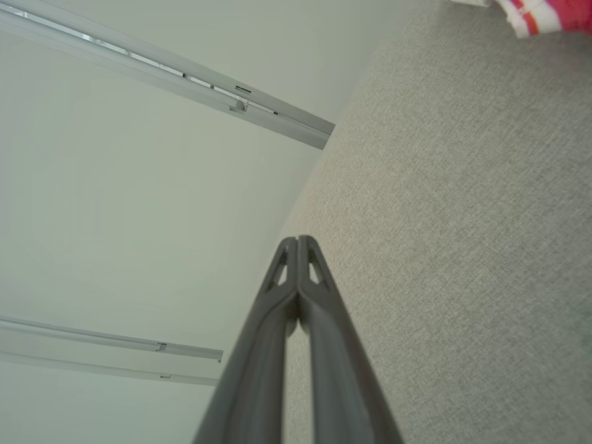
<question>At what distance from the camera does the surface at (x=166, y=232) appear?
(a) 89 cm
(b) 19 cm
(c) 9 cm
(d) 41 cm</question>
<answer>(a)</answer>
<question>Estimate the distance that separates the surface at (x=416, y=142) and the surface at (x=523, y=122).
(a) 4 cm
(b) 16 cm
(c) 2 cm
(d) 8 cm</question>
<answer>(d)</answer>
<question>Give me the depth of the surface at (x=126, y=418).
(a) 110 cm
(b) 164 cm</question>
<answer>(a)</answer>
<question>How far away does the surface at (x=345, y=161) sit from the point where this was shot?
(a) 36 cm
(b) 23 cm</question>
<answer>(a)</answer>
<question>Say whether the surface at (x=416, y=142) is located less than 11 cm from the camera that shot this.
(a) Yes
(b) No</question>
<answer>(b)</answer>
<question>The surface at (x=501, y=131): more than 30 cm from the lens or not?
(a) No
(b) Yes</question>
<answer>(a)</answer>
